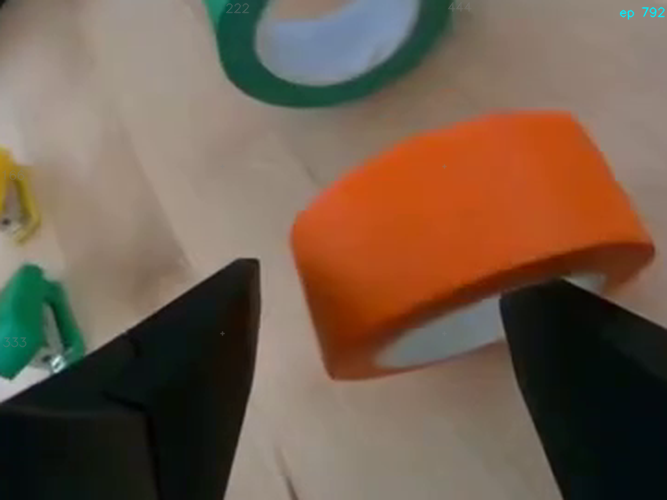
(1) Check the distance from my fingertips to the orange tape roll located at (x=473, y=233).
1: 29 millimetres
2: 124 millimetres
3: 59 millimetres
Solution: 1
